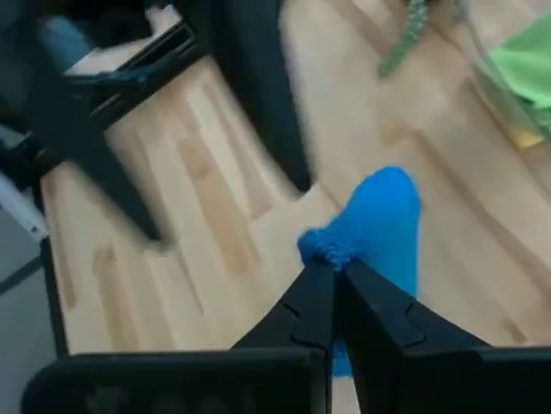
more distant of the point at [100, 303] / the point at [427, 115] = point at [100, 303]
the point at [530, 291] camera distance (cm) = 30.2
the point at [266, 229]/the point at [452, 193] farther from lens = point at [266, 229]
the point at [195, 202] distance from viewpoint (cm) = 48.3
